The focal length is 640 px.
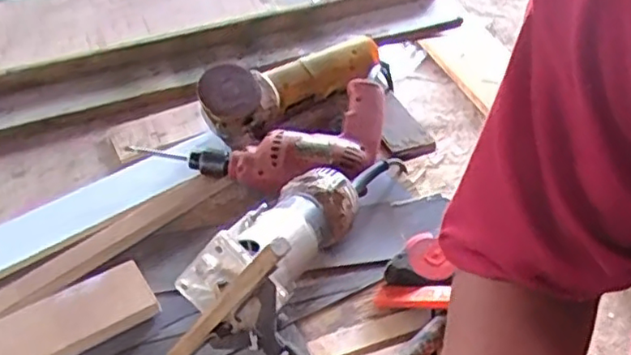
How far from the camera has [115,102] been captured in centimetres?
90.9

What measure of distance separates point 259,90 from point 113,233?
24.7cm

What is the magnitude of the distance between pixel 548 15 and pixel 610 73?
0.132 ft

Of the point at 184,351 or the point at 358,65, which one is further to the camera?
the point at 358,65

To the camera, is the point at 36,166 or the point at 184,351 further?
the point at 36,166

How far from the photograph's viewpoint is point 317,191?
2.199 feet

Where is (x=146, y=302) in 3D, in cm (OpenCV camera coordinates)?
(-17.1, 12.6, 64.6)

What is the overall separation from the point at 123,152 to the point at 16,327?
0.257 m

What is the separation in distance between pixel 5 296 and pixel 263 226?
27.9 cm

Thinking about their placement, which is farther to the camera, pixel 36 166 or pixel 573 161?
pixel 36 166

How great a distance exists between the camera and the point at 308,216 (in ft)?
2.149

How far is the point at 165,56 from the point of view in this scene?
93.2 cm

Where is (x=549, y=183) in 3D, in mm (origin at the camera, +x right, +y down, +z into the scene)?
(121, 3, 331)

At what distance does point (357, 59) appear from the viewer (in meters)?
0.889

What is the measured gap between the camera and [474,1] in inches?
108.83

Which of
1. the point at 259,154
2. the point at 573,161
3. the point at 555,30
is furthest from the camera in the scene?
the point at 259,154

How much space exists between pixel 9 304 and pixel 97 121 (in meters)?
0.313

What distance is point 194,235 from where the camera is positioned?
0.739m

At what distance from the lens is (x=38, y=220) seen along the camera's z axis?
0.736 meters

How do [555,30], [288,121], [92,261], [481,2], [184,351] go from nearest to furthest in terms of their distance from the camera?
1. [555,30]
2. [184,351]
3. [92,261]
4. [288,121]
5. [481,2]

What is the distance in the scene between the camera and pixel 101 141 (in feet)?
2.781

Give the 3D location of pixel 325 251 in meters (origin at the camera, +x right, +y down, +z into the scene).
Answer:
(0.011, 0.080, 0.693)

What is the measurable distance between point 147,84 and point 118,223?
284 millimetres
